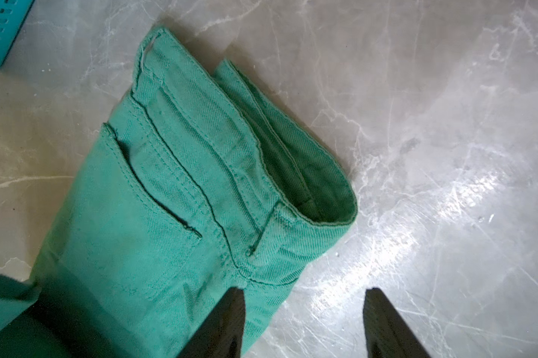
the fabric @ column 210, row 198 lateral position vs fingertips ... Left 2.5 inches
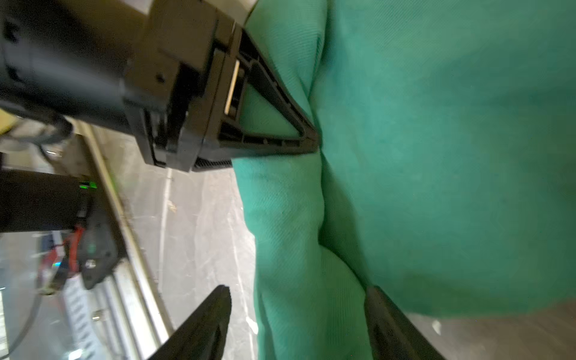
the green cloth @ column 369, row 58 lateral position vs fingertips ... Right 1.9 inches
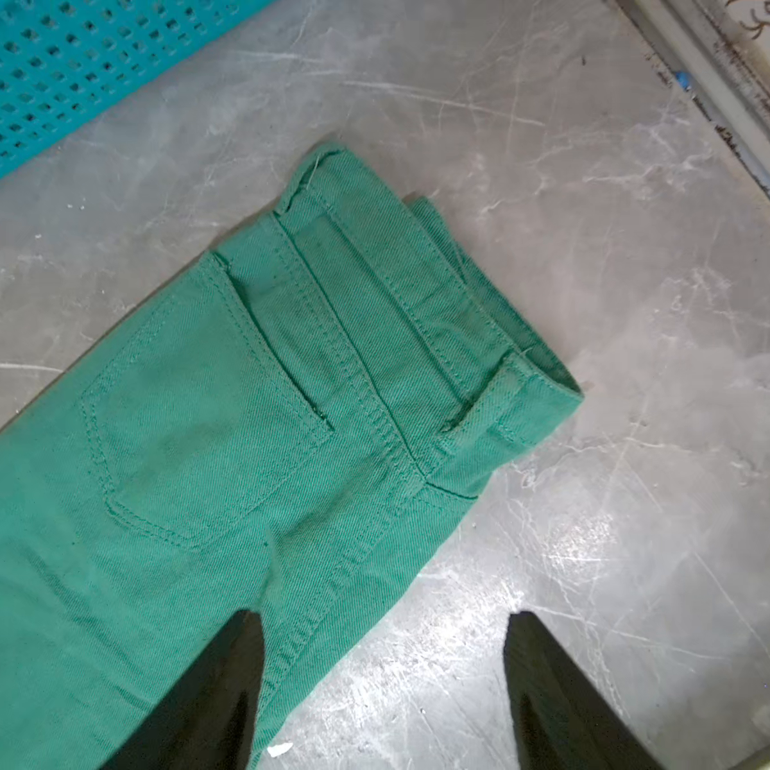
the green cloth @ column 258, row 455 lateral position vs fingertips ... Left 2.7 inches
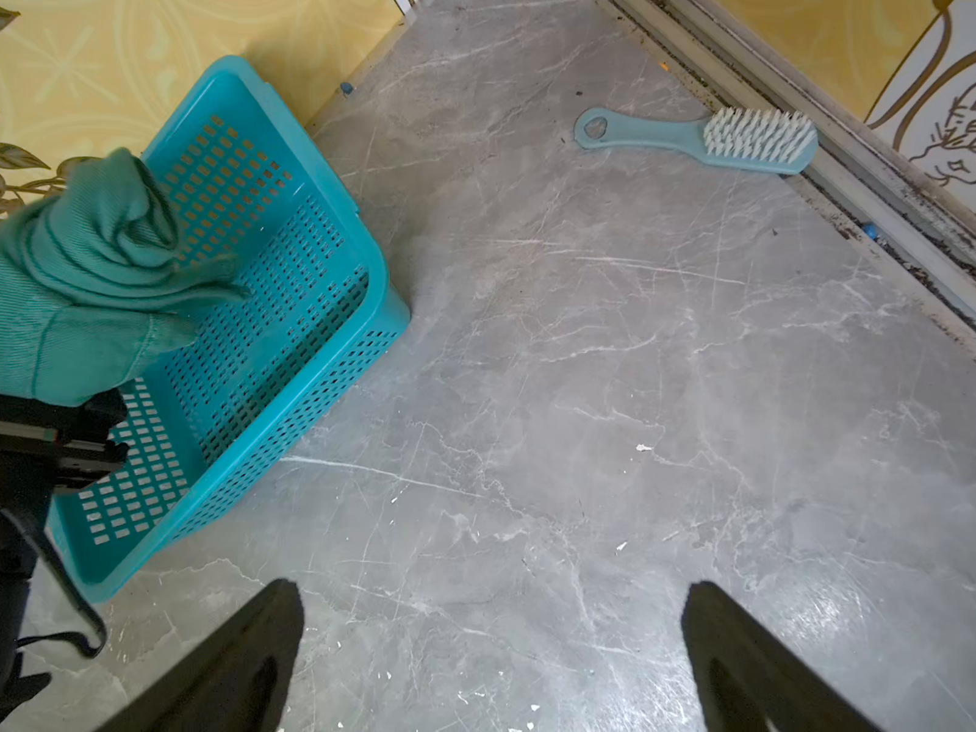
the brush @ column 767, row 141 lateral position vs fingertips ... Right 7.5 inches
